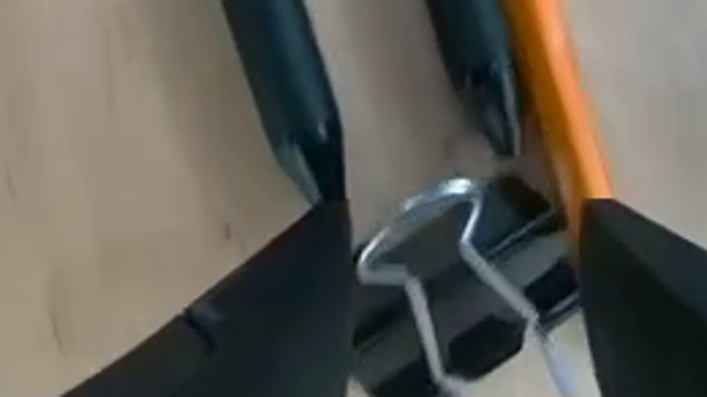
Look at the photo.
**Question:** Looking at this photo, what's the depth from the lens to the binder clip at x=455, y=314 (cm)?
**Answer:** ~12.2 cm

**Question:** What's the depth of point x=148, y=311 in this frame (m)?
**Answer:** ~0.120 m

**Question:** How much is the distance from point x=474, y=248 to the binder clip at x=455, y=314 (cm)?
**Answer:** ~0.9 cm

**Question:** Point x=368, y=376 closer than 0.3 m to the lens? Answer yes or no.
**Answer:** Yes

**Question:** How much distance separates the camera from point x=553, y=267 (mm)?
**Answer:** ~122 mm

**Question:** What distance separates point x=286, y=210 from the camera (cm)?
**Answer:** ~11.9 cm

